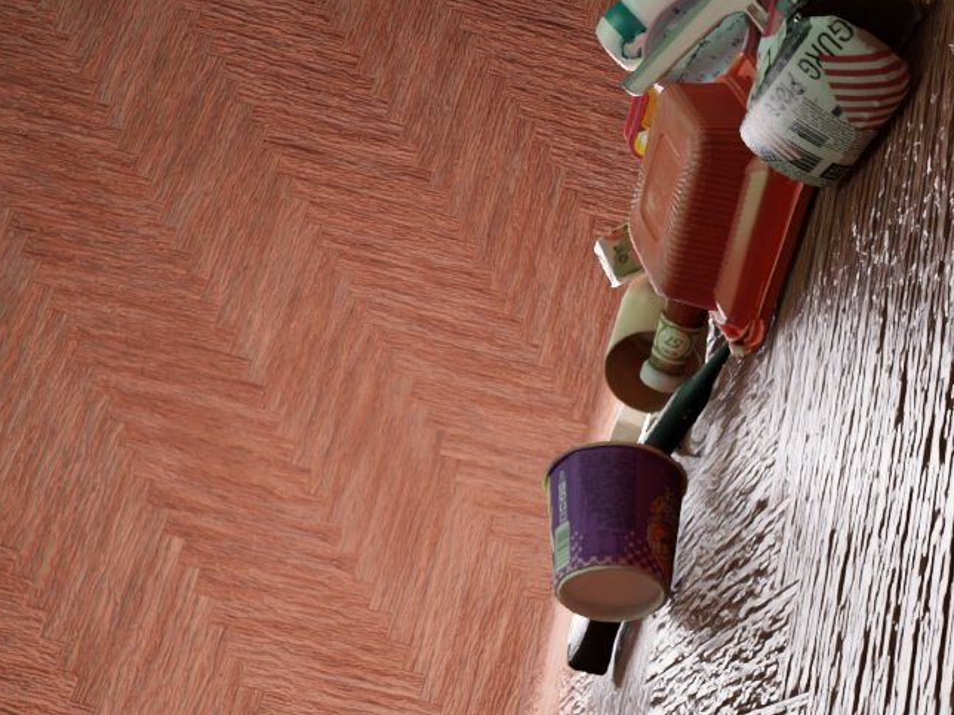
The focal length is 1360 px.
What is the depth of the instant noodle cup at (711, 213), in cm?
89.6
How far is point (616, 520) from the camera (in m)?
0.951
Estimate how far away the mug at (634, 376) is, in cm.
115.9
